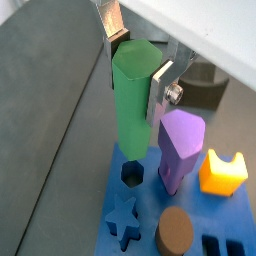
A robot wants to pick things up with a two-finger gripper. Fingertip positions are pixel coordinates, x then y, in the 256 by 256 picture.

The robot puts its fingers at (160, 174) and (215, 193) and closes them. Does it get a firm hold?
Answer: No

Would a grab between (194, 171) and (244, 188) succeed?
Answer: Yes

